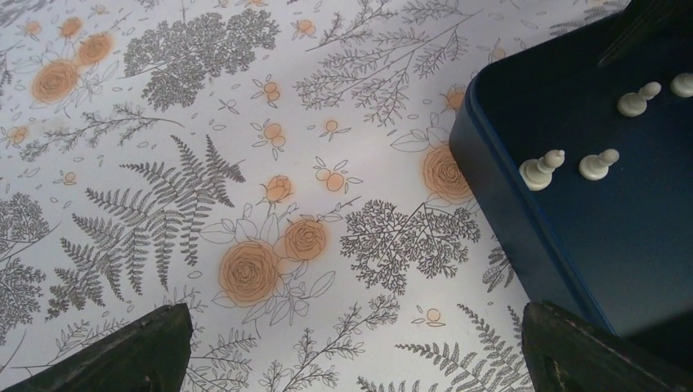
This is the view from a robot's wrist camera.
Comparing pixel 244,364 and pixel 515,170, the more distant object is pixel 244,364.
